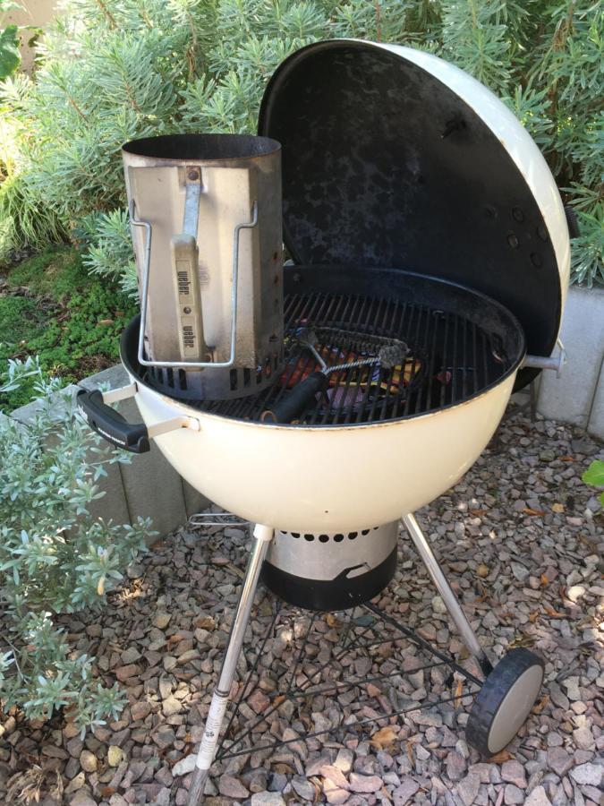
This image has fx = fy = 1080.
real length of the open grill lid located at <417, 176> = 0.54 m
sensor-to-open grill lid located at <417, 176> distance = 1.68 m
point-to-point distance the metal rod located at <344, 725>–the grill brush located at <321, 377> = 0.56 m
